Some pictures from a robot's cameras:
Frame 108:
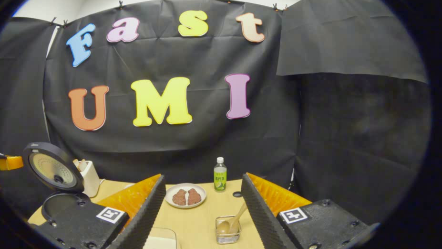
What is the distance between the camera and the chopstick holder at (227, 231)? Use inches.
15.0 in
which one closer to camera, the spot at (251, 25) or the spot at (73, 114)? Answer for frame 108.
The spot at (73, 114)
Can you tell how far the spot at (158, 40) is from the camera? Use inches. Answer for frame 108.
29.9 in
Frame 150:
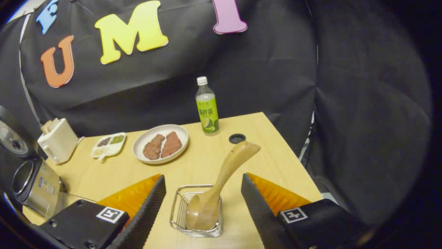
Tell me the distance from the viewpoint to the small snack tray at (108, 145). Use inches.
19.9 in
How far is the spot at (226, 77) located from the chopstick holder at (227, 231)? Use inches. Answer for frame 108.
35.0 in
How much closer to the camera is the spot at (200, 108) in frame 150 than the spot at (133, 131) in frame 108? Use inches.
13.2 in
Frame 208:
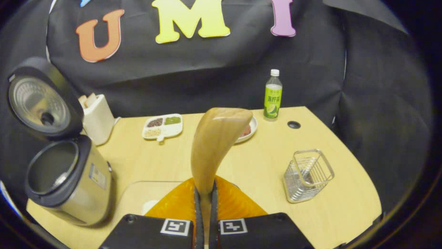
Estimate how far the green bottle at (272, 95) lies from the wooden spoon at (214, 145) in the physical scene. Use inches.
19.5 in
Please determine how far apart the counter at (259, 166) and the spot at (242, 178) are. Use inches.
2.5 in
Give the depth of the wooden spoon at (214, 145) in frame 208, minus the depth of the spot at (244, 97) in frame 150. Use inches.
-26.5 in
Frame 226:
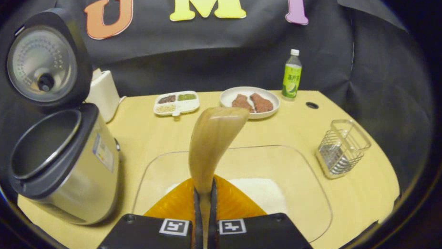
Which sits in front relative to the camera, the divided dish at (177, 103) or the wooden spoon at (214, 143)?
The wooden spoon
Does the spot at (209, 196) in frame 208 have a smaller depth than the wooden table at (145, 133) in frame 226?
Yes
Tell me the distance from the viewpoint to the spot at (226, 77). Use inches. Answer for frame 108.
35.7 in
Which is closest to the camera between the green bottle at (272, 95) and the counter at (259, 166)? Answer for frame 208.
The counter
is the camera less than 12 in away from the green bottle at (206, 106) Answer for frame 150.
No
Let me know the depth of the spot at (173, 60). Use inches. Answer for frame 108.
32.1 in
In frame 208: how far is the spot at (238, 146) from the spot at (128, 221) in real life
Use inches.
17.0 in
